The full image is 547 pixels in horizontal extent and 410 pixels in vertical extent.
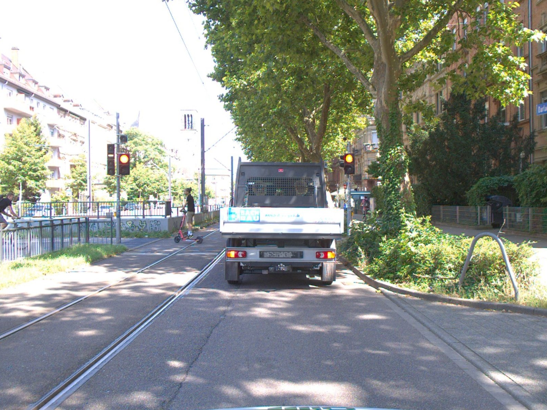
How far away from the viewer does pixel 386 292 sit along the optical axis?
934 cm

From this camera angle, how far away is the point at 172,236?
79.1 feet

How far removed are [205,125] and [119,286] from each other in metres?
29.6

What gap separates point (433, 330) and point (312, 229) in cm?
303

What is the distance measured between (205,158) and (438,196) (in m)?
16.4

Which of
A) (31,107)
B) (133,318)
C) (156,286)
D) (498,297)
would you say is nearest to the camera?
(133,318)

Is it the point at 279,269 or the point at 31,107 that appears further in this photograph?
the point at 31,107

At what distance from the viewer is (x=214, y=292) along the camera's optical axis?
927 centimetres

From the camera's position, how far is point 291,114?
3297 cm

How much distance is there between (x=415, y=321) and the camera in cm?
718

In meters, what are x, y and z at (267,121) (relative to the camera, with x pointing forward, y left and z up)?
(27.04, 0.31, 3.90)

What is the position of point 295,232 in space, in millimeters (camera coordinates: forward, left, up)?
(9169, -363, -428)

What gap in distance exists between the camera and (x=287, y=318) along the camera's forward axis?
7394 millimetres

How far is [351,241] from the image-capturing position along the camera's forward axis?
1522 centimetres

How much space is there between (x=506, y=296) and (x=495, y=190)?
66.2 ft

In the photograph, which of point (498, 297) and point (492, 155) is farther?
point (492, 155)

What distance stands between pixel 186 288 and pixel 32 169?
44.5 meters

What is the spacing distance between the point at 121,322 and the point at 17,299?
104 inches

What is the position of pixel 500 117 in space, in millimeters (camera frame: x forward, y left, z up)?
(30532, -12646, 4661)

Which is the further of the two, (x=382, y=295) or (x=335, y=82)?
(x=335, y=82)

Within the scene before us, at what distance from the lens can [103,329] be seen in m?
6.73

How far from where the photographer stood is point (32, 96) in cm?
7288

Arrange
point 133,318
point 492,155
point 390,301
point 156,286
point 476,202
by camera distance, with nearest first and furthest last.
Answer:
point 133,318, point 390,301, point 156,286, point 476,202, point 492,155
